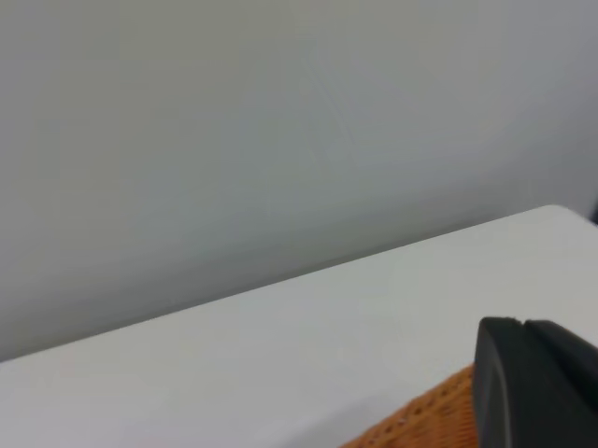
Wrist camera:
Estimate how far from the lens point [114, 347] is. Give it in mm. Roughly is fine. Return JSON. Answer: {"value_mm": 645}
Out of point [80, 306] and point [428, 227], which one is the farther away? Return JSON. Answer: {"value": "point [428, 227]"}
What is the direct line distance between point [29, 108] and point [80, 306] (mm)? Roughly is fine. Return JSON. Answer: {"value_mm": 272}
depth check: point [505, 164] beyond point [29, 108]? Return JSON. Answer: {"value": true}
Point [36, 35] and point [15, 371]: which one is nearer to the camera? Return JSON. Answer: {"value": "point [36, 35]"}
